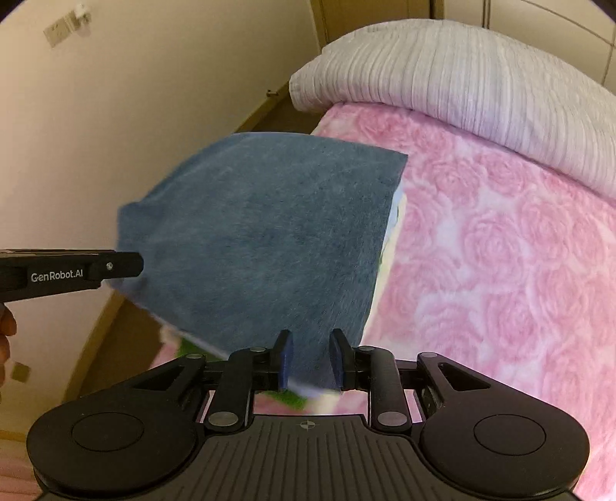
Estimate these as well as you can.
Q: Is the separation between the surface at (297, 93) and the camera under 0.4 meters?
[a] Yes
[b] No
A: b
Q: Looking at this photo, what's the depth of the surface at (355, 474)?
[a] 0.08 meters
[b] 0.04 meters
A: b
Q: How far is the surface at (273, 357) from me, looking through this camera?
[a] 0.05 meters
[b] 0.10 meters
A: b
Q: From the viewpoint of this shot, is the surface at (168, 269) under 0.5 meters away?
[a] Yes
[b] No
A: a
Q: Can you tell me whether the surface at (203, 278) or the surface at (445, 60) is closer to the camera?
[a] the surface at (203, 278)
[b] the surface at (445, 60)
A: a
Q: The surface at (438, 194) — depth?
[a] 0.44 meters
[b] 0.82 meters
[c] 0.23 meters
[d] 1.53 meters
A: a
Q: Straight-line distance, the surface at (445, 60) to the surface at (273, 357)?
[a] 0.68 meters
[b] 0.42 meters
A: a
